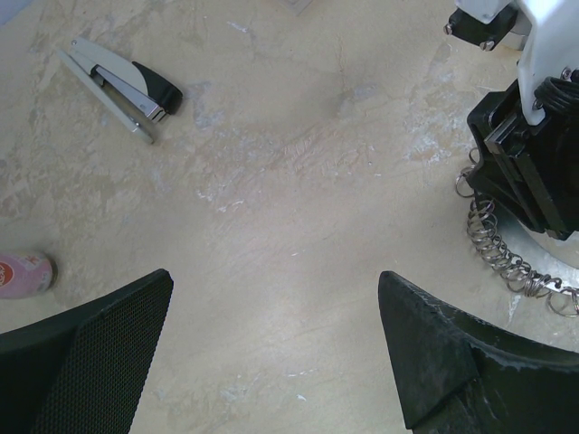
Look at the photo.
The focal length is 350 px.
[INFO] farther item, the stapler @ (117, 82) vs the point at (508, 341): stapler @ (117, 82)
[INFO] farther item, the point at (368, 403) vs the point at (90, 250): point at (90, 250)
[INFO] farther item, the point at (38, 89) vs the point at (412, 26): point at (38, 89)
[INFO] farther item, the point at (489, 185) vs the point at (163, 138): point at (163, 138)
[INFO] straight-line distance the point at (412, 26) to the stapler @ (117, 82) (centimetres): 30.3
